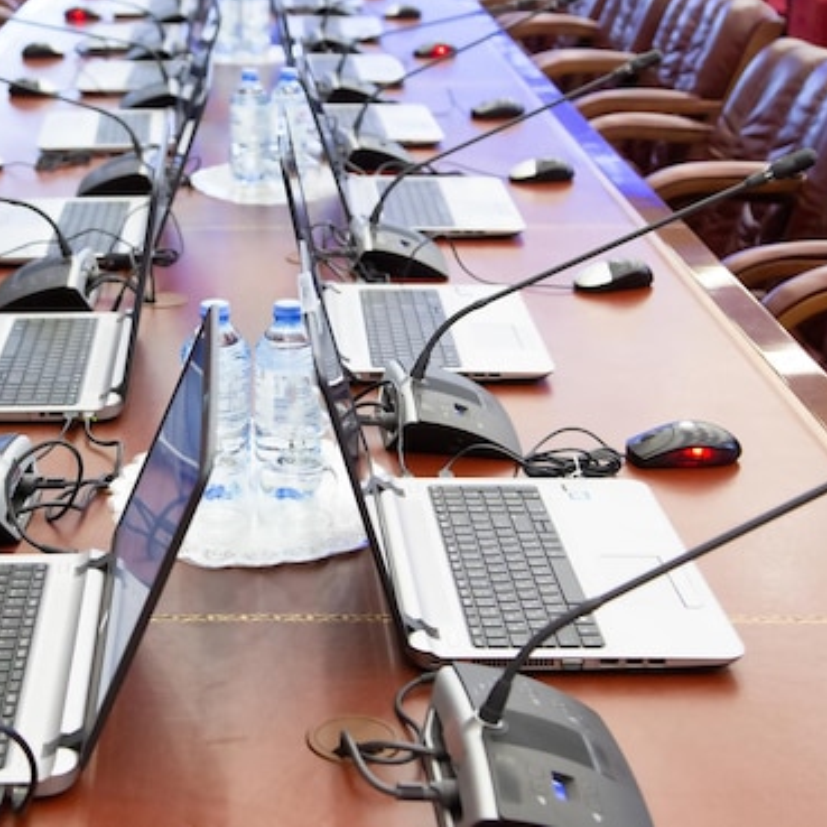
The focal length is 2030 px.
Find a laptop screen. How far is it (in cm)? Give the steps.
Pixel: (155, 521)
Edges: (84, 749), (214, 314)
Apparent size = sqrt((214 - 84)^2 + (749 - 314)^2) = 454 px
True size ≈ 33.8 cm
Distance = focal length * true size / apparent size = 2030 * 33.8 / 454 = 151.1 cm
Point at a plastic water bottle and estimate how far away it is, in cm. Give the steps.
Pixel: (229, 406)
Edges: (225, 301), (234, 498)
Apparent size = sqrt((234 - 225)^2 + (498 - 301)^2) = 197 px
True size ≈ 18.5 cm
Distance = focal length * true size / apparent size = 2030 * 18.5 / 197 = 190.6 cm
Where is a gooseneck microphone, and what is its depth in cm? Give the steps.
Pixel: (474, 404)
Edges: (388, 440), (805, 149)
Apparent size = sqrt((805 - 388)^2 + (440 - 149)^2) = 508 px
True size ≈ 47.3 cm
Distance = focal length * true size / apparent size = 2030 * 47.3 / 508 = 189.0 cm
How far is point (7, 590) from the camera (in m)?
1.65
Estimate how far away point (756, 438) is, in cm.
194.5
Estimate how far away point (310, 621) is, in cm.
167.0
